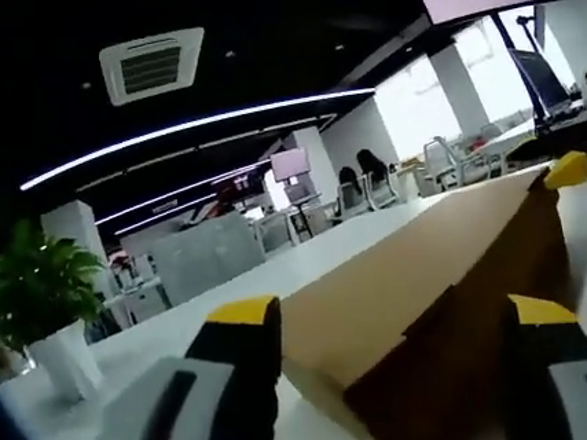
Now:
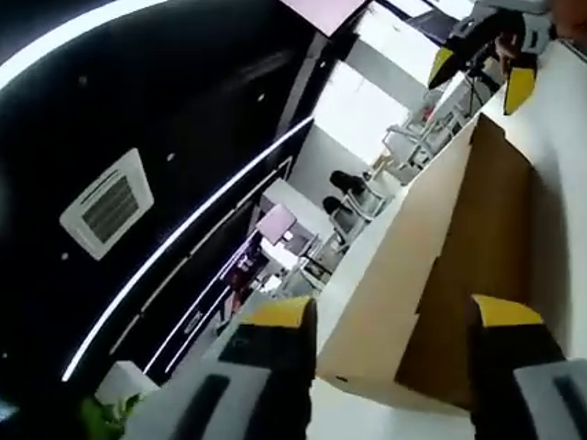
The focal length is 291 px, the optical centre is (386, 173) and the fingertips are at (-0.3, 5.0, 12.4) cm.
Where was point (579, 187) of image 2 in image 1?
out of view
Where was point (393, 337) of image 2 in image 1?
[363, 343]
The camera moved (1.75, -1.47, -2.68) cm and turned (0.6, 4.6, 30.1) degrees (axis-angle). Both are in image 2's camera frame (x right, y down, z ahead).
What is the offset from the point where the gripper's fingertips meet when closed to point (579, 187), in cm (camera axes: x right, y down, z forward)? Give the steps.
Match in image 1: out of view, so can't triangulate
Estimated depth ≈ 22.5 cm
Right of the camera ≈ 17.9 cm
Down from the camera ≈ 1.3 cm
From the fingertips = (right, down, depth) - fingertips = (17.9, 1.3, 22.5) - (-0.3, 5.0, 12.4) = (18.2, -3.7, 10.1) cm
Between the fingers? no
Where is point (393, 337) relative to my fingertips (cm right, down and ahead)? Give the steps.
Match in image 1: (363, 343)
Lens distortion: too large to triangulate
Estimated depth ≈ 14.1 cm
Right of the camera ≈ 0.4 cm
Down from the camera ≈ 9.0 cm
From the fingertips = (right, down, depth) - fingertips = (0.4, 9.0, 14.1) - (-0.3, 5.0, 12.4) = (0.7, 4.0, 1.7) cm
Between the fingers? no
